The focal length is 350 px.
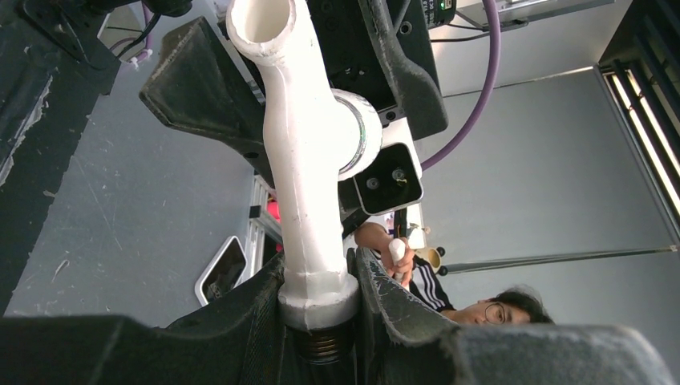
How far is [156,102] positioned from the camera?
101 millimetres

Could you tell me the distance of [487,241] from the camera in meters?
2.724

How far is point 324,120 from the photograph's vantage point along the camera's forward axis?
0.334ft

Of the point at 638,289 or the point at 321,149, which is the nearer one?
the point at 321,149

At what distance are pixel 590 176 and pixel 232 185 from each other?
9.809 feet

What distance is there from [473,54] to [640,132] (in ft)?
4.811

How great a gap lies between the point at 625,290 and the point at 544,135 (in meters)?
1.325

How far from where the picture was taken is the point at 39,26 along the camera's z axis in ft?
1.161

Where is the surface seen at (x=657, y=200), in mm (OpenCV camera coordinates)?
(2356, 31, 2566)

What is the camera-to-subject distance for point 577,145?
283.4cm

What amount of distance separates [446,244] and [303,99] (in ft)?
9.333

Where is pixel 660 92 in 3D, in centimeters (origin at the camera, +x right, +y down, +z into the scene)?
(239.7, -78.5, 259.4)

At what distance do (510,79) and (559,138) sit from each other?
2.295 feet

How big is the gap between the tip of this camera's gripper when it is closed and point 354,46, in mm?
103

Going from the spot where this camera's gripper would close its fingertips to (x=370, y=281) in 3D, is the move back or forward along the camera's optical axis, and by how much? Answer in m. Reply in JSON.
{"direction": "back", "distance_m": 0.047}

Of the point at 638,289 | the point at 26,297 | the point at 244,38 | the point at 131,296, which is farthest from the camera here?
the point at 638,289

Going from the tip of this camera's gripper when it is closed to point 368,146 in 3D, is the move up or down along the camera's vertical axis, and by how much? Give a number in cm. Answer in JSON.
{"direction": "up", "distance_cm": 4.5}

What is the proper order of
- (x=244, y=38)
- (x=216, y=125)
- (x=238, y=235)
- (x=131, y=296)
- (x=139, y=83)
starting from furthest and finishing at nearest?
(x=238, y=235)
(x=139, y=83)
(x=131, y=296)
(x=216, y=125)
(x=244, y=38)

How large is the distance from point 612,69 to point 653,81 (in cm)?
38.7

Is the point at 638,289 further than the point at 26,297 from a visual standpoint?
Yes

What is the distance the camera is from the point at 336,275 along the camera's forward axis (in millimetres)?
104

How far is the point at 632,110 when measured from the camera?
9.241 ft

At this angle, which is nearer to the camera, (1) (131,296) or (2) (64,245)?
(2) (64,245)

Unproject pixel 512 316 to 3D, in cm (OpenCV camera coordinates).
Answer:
(41.5, 29.9, 85.1)

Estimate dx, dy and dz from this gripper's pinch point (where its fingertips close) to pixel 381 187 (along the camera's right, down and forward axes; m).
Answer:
(0.032, -0.031, 0.079)

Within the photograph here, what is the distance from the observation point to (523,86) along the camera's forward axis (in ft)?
10.263

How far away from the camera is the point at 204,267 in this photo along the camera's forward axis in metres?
0.577
